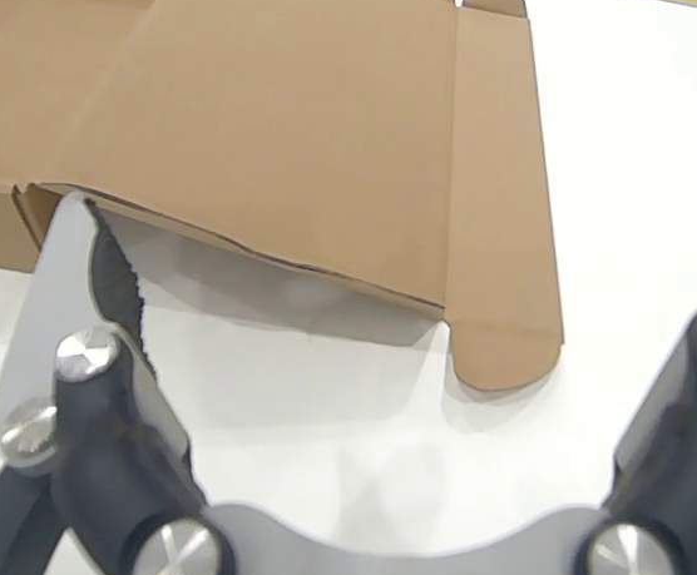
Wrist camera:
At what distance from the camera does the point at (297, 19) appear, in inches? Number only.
15.1
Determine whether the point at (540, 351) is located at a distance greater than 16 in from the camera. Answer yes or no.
No
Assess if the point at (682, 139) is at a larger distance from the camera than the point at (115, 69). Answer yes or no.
Yes
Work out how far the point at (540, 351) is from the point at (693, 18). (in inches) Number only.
16.2
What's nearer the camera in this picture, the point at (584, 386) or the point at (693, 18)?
point at (584, 386)
